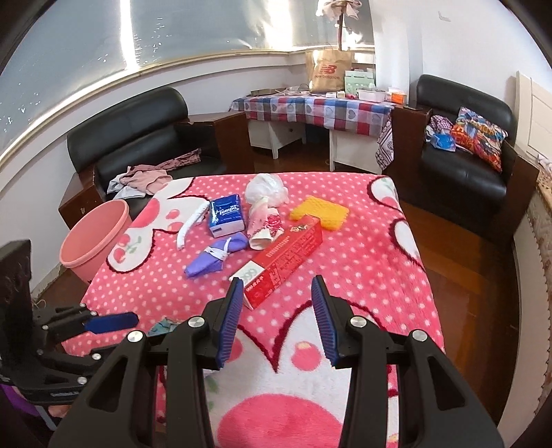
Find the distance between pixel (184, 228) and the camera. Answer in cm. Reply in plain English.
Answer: Pixel (184, 228) sits 31.1 cm from the camera.
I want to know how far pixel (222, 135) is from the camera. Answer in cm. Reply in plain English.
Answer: Relative to the camera, pixel (222, 135) sits at a depth of 85.1 cm.
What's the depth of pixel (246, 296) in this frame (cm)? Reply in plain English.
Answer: Pixel (246, 296) sits 20.8 cm from the camera.
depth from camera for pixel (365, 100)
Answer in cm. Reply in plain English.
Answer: Seen from the camera, pixel (365, 100) lies at a depth of 104.7 cm.
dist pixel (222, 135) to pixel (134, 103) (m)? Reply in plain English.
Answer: The distance separating pixel (222, 135) and pixel (134, 103) is roughly 0.718 m.
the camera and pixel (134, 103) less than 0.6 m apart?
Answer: No
